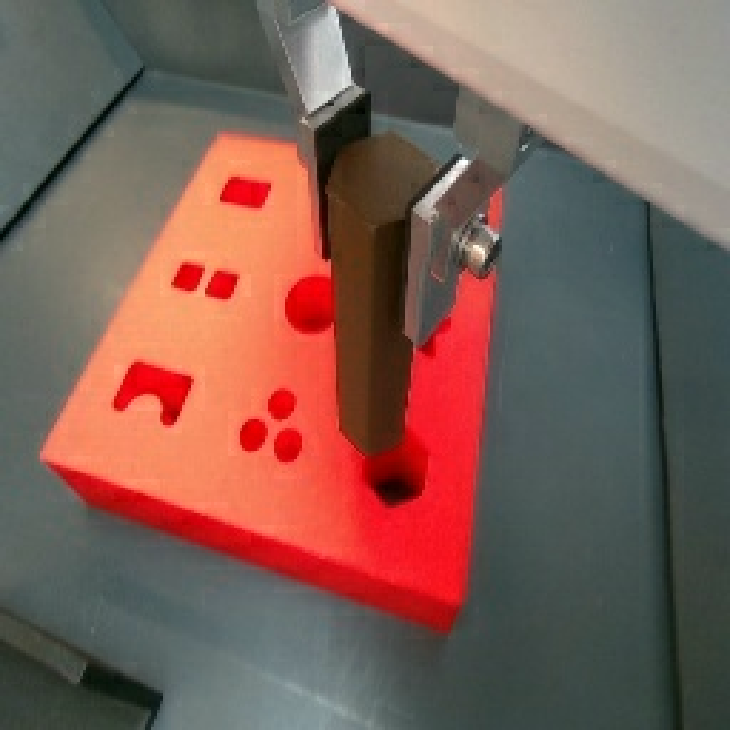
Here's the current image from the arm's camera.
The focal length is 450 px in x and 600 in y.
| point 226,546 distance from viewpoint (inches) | 9.6 |
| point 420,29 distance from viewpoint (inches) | 3.1 |
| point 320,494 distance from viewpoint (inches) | 8.8 |
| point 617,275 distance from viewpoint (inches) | 13.6 |
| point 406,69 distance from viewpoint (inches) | 16.2 |
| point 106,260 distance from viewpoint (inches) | 14.6 |
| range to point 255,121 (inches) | 17.9 |
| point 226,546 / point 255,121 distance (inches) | 13.3 |
